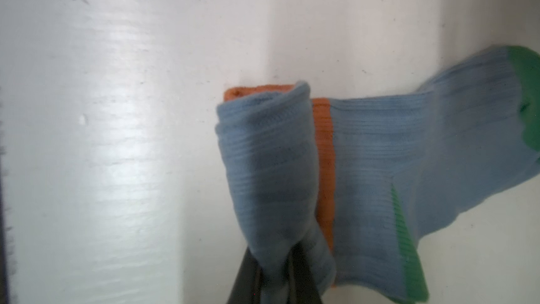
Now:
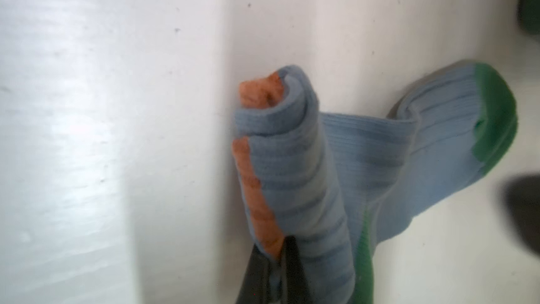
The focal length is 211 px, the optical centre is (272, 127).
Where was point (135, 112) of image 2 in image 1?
[170, 29]
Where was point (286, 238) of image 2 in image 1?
moved
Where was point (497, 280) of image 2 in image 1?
out of view
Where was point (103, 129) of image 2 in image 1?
[146, 40]
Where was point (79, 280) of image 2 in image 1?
[116, 170]
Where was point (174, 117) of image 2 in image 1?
[200, 37]
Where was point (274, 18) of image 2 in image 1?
out of view
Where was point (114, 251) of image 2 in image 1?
[145, 150]
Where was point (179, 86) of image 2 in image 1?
[206, 11]
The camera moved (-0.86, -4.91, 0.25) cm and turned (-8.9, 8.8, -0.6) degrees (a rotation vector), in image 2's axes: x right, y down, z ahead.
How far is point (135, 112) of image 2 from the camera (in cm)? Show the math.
Same point in image 1: (170, 29)
Lens distortion: small, but non-square pixels can throw off triangulation
Depth ≈ 7.4 cm
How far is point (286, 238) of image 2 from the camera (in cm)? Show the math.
Same point in image 1: it moved, so can't triangulate
Depth ≈ 8.3 cm
